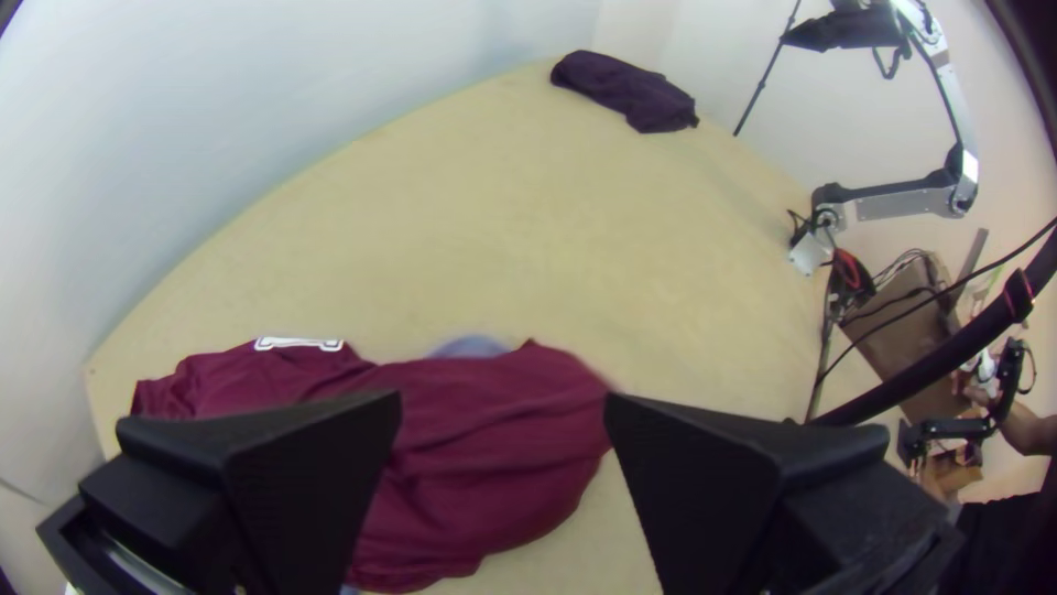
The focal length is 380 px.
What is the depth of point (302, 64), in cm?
40.8
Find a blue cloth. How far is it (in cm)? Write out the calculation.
Location: (475, 346)
Edges: (438, 347), (505, 346)
Size in pixels = √((505 - 438)² + (347 - 346)²) = 67 px
Actual size ≈ 6.6 cm
Depth = focal length × actual size / size in pixels = 380 × 6.6 / 67 = 37.4 cm
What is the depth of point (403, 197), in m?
0.473
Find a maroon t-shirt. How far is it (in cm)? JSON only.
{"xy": [490, 486], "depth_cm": 25.5}
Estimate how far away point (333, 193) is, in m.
0.470
